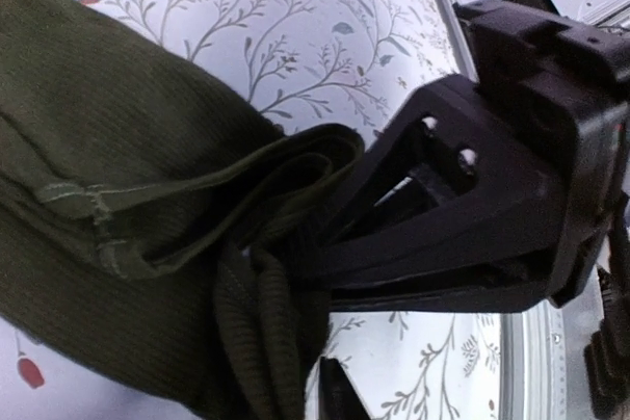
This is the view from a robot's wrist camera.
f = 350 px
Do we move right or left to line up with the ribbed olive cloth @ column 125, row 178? left
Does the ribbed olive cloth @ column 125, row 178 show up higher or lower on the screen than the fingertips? higher
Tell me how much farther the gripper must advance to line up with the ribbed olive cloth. 16mm
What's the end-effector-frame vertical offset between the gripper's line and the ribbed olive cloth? up 54mm
